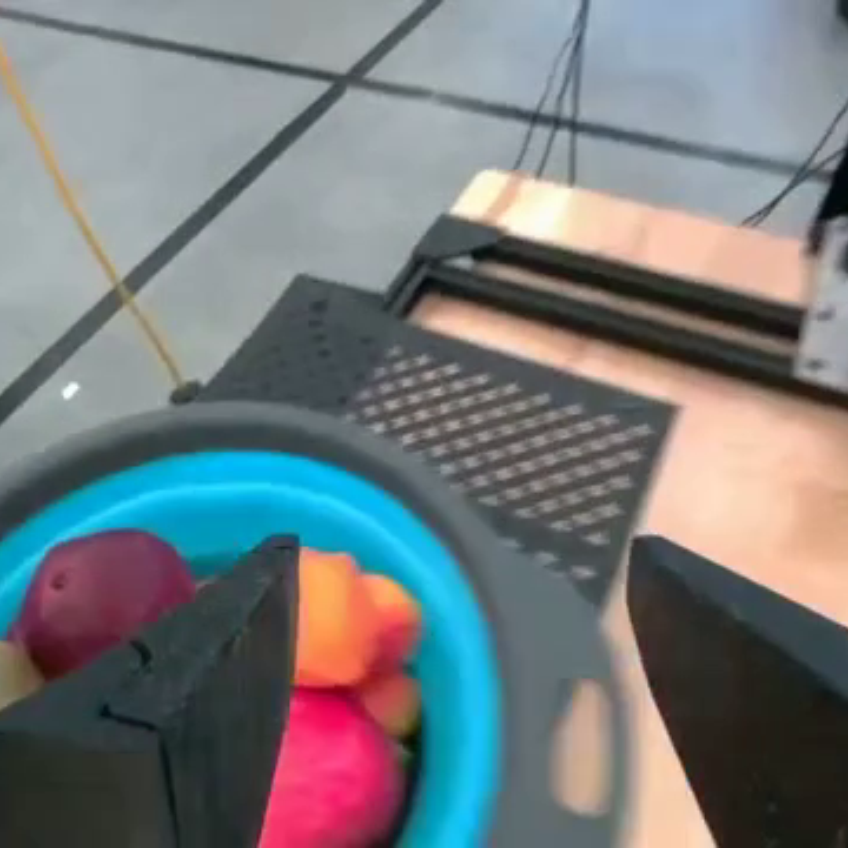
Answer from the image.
Operator: Suppose a camera move to centre the fruit near (114,580) is too large. Which side of centre will the fruit near (114,580) end up on, right or left?
[A] right
[B] left
Robot: A
Operator: When adding a border on one side to centre the fruit near (114,580), which side is left without a border, right or left?
[A] right
[B] left
Robot: A
Operator: For someone looking through this camera's viewfinder, is the blue bowl near (220,498) on their right or left?
[A] right
[B] left
Robot: B
